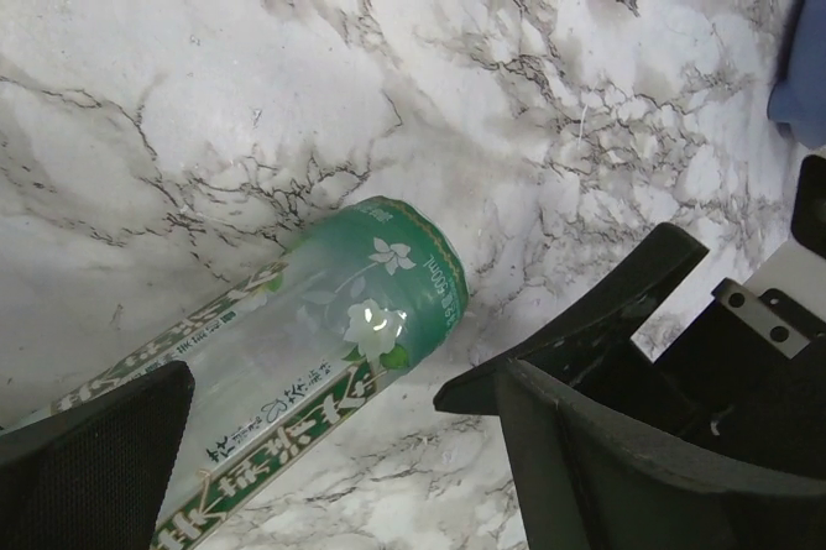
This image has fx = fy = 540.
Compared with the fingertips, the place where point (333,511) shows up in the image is lower.
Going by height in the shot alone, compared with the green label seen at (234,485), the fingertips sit higher.
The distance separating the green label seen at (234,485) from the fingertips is 0.046 m.
